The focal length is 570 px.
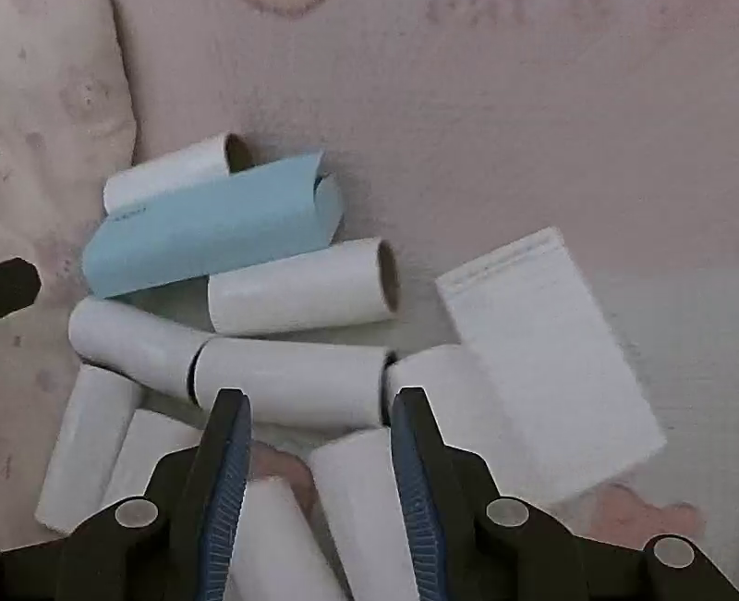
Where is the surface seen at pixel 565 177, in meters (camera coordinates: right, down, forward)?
(0.101, -0.060, 0.273)

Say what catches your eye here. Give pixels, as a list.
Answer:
- flat white packet (554, 353)

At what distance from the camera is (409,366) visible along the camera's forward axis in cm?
28.0

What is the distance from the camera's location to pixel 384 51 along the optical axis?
251mm

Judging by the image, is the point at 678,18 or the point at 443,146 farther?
the point at 443,146

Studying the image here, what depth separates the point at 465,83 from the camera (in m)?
0.255

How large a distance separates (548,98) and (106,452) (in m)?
0.303

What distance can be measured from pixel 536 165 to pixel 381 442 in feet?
0.508

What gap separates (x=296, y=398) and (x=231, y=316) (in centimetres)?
6.7

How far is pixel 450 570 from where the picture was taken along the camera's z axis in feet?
0.251

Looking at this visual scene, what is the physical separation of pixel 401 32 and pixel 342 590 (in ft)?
0.868

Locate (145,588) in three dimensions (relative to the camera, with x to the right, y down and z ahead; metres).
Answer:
(-0.030, 0.041, 0.068)

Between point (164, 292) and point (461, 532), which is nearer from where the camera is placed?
point (461, 532)

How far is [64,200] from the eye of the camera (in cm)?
36.0

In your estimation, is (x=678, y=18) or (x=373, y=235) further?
(x=373, y=235)

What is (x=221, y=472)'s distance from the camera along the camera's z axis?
0.307ft

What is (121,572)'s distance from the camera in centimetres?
6.5

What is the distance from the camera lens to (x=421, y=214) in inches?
11.92
